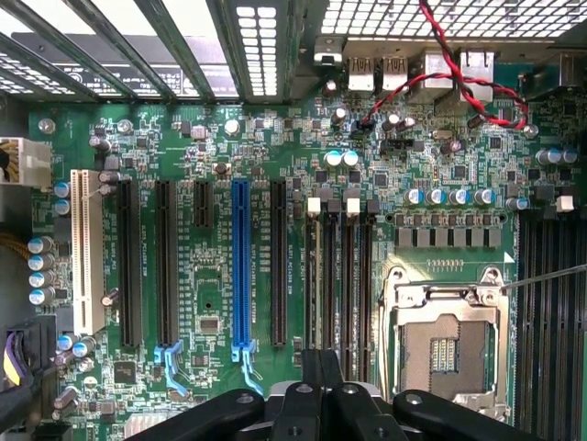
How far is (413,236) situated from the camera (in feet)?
0.665

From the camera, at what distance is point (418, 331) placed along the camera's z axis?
0.676ft

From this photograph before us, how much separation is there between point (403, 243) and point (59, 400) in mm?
205

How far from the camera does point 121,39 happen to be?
12.7 centimetres

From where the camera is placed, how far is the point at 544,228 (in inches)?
8.11

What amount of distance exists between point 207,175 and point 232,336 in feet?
0.298

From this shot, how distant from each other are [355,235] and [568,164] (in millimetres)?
133

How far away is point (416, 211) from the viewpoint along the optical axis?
0.206 meters

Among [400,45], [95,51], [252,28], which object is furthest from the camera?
[95,51]

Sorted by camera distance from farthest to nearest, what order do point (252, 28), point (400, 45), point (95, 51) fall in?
point (95, 51) > point (400, 45) > point (252, 28)

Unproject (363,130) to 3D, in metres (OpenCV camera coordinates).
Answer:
(0.037, -0.049, 0.188)

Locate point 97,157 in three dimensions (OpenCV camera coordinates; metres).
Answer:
(-0.106, -0.037, 0.195)

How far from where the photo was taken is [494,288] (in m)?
0.206

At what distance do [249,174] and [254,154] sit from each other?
11 millimetres

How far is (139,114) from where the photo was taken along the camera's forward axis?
0.647 ft

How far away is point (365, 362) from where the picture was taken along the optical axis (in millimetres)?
206

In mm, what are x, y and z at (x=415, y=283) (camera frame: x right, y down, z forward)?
(71, 34, 207)

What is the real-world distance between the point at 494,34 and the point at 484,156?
2.65 inches

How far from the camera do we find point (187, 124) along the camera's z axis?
0.649 ft

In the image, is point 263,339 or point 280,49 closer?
point 280,49

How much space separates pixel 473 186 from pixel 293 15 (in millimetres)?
148

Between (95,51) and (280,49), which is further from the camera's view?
(95,51)
